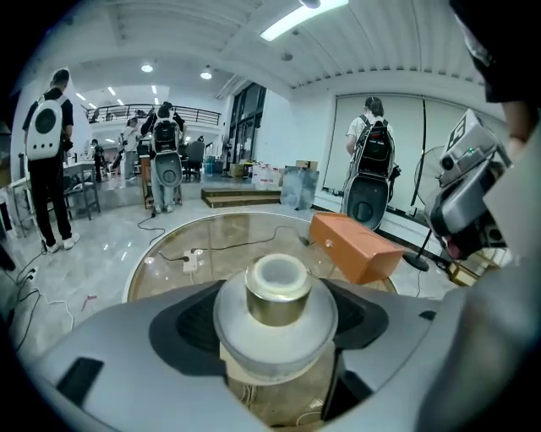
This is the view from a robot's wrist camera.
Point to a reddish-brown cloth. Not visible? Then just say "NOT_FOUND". NOT_FOUND
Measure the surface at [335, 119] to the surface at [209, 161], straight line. approx. 574 cm
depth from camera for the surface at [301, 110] approx. 254 cm
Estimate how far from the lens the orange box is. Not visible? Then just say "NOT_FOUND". approx. 24 cm
